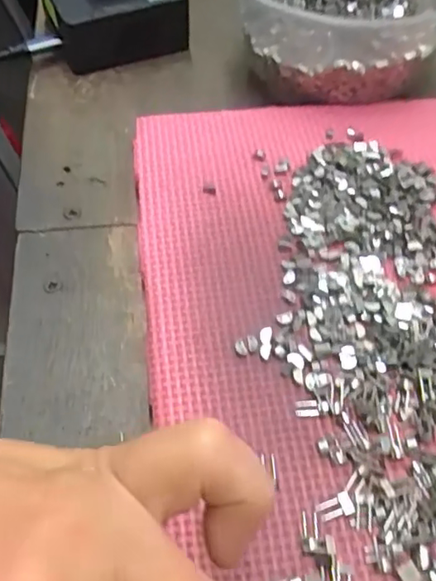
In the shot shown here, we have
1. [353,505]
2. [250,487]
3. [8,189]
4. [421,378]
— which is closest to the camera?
[250,487]

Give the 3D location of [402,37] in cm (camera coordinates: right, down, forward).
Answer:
(10.5, -14.4, 34.3)

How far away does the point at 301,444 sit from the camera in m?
0.206

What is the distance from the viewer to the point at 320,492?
0.642ft

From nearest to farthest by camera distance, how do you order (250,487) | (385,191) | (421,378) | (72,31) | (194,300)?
(250,487) < (421,378) < (194,300) < (385,191) < (72,31)

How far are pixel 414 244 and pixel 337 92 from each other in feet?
0.358

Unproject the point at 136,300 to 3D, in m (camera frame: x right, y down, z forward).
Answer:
(-0.037, 0.005, 0.258)

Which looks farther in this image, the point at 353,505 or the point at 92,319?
the point at 92,319

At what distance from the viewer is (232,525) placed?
0.410 feet

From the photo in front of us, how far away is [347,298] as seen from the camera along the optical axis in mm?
239

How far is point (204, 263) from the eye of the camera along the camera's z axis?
253 mm

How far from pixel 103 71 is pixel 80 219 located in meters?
0.118

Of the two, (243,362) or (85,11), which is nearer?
(243,362)

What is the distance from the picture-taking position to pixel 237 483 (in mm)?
120

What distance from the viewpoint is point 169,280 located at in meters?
0.249

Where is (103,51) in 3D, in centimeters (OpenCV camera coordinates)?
(-7.1, -14.5, 35.8)

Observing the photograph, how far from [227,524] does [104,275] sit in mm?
163

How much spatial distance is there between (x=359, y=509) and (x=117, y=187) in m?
0.195

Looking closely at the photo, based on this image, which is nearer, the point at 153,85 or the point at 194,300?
the point at 194,300

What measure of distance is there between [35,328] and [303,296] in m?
0.116

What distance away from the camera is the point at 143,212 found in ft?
0.907

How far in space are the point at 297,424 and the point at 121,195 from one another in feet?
0.497

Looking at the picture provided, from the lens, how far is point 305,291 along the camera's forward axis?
24.3 cm
